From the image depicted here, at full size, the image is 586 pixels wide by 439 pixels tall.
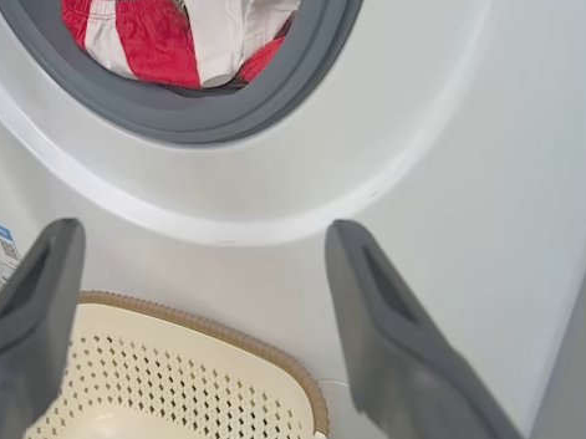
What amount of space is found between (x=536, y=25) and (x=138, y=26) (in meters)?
0.31

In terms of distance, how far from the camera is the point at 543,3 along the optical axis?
260 millimetres

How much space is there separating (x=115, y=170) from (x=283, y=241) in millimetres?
167

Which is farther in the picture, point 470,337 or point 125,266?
point 125,266

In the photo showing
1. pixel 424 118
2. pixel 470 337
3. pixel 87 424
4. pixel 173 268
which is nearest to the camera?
pixel 424 118

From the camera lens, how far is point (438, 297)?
38.4 cm

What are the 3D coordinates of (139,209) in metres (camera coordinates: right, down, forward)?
(-0.126, -0.007, 0.496)

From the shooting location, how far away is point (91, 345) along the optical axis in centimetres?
56.3

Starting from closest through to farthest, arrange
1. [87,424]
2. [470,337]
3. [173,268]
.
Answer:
[470,337] → [173,268] → [87,424]

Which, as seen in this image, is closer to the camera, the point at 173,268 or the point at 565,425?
the point at 173,268

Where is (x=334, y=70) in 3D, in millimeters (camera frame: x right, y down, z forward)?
(23, -84, 348)

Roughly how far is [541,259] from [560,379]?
0.34 m

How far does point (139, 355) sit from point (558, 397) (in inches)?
14.82

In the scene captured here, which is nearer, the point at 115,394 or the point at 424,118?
the point at 424,118

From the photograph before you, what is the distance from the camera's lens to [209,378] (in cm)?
53.5

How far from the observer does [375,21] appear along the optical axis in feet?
1.04

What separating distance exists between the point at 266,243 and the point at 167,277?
12.6 centimetres

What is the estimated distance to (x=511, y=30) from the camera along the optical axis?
0.27 m

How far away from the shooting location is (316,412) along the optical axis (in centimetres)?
44.0

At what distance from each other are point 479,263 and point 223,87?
8.78 inches

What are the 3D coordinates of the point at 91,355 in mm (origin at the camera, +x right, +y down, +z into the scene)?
(-188, 128, 568)

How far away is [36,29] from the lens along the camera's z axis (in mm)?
444

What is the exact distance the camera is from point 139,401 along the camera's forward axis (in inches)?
23.35
